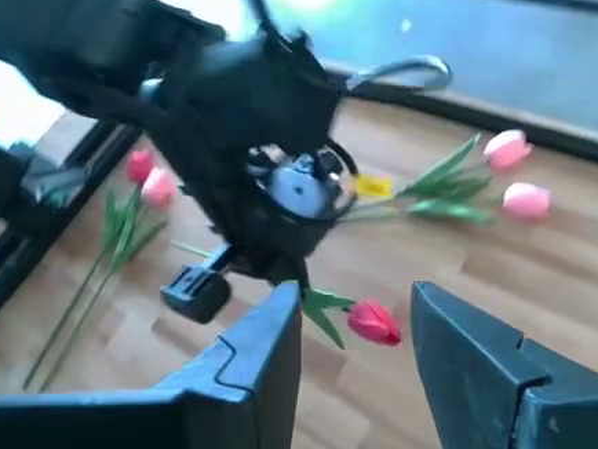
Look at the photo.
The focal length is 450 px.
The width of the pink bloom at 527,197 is forty-seven millimetres.
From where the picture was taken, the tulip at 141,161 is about six hundred twenty-five millimetres away.
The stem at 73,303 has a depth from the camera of five hundred eighty millimetres.
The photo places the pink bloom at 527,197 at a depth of four hundred seventy-six millimetres.
